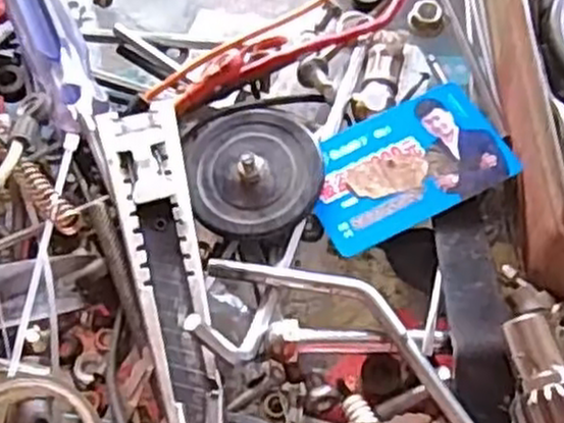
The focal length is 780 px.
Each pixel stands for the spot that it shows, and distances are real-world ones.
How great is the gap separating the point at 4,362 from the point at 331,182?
0.475ft

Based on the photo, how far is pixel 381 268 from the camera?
327 millimetres

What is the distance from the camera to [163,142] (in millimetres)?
325

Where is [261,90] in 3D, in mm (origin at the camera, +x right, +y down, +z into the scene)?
(-10, -57, 368)

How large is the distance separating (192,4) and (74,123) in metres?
0.099

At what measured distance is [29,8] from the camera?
353 millimetres

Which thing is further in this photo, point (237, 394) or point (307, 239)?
point (307, 239)

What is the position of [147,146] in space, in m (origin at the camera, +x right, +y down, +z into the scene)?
(-0.055, -0.027, 0.321)

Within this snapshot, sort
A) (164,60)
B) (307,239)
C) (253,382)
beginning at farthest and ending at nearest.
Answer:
(164,60) > (307,239) > (253,382)

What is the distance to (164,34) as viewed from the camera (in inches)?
15.10

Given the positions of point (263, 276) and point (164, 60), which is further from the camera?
point (164, 60)

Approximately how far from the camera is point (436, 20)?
378mm

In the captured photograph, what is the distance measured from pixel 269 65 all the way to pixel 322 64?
2.7 centimetres

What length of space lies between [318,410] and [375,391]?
23 millimetres

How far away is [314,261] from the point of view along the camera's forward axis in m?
0.331

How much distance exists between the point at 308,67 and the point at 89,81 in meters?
0.099

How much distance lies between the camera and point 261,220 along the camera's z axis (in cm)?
31.2

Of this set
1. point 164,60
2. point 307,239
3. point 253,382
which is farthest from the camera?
point 164,60

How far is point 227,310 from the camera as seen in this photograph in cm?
30.8

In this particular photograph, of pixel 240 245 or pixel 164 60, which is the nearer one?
pixel 240 245

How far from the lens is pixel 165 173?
0.316 m

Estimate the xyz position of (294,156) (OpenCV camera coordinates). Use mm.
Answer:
(5, -23, 322)

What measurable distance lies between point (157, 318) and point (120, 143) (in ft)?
0.260
